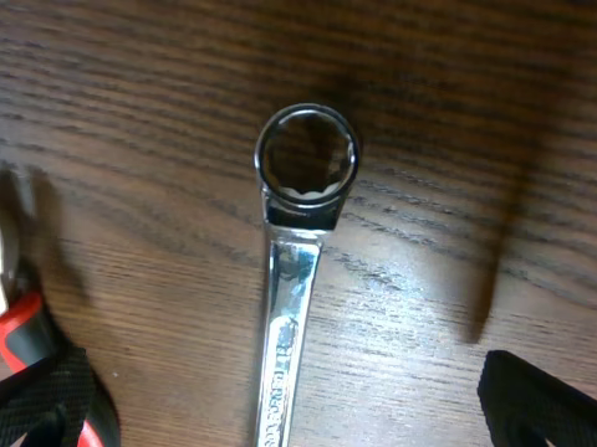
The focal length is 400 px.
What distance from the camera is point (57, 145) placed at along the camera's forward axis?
85 mm

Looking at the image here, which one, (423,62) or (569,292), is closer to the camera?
(423,62)

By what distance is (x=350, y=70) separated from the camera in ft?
0.25

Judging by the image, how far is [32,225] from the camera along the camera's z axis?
0.312 feet

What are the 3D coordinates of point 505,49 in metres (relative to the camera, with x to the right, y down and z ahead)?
(0.037, -0.031, 0.072)

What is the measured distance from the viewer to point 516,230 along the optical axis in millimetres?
89

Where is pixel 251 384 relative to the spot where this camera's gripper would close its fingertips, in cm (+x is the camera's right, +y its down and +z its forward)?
(-1.0, 1.3, 2.4)

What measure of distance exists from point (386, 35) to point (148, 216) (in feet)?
0.21

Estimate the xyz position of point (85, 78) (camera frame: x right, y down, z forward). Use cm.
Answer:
(-4.2, -2.9, 7.8)

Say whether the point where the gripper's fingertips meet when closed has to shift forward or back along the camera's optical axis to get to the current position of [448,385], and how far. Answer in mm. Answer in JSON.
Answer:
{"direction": "forward", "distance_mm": 20}

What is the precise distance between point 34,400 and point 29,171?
49 millimetres

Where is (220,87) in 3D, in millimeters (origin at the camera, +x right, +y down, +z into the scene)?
(-15, -26, 77)

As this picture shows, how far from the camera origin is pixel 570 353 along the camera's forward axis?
0.11m

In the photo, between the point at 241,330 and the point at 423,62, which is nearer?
the point at 423,62

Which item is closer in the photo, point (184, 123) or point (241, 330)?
point (184, 123)

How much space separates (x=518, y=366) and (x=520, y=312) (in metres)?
0.02

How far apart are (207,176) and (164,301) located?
3.8 cm

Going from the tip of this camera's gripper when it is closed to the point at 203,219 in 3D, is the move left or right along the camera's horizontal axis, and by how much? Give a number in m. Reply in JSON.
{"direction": "left", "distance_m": 0.018}

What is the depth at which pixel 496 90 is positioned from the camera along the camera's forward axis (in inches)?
2.97

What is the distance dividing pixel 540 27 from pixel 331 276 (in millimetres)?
64

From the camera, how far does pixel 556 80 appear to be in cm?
7.4

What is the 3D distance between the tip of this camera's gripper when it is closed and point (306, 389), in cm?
2.8

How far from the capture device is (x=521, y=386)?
80mm

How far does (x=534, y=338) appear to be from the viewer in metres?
0.10
